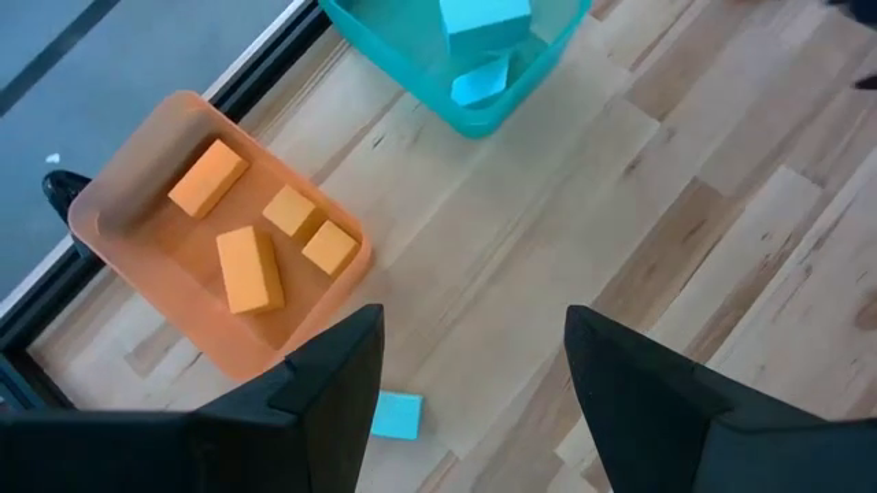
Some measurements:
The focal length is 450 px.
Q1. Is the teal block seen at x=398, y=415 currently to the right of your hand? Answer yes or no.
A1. no

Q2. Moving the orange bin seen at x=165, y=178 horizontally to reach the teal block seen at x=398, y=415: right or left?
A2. right

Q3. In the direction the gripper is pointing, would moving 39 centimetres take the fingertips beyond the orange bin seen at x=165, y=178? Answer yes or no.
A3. yes

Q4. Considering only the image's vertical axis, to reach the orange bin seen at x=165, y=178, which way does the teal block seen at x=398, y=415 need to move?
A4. up

